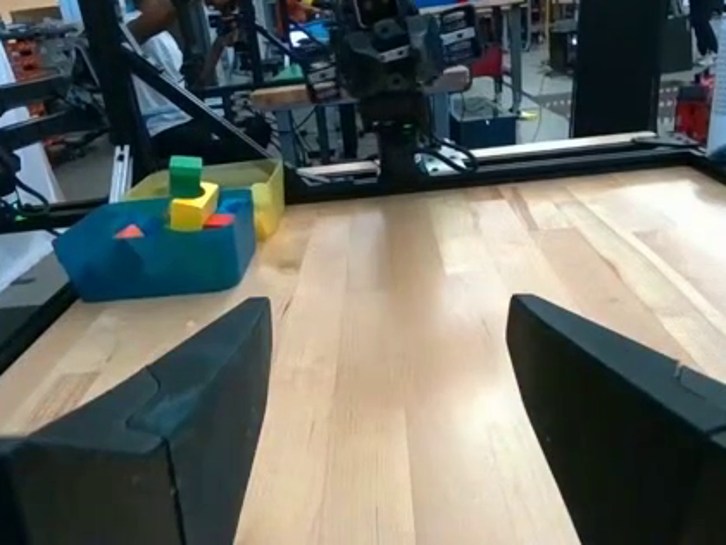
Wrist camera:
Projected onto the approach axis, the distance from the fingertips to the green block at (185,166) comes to 16.0 in.
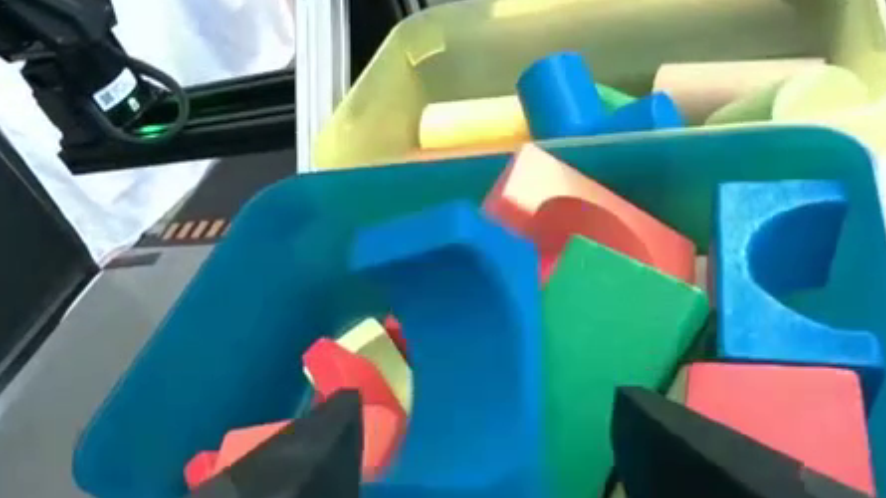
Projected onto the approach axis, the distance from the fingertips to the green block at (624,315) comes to 1.3 in.
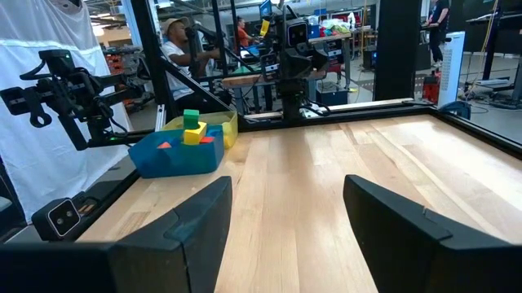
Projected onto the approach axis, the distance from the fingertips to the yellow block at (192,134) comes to 15.1 in.
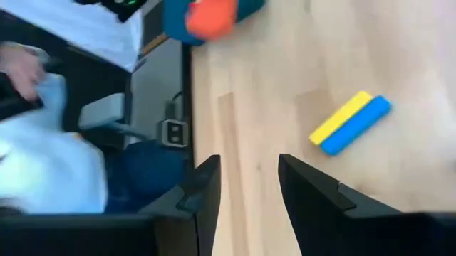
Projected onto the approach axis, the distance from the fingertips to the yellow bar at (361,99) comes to 5.1 in.
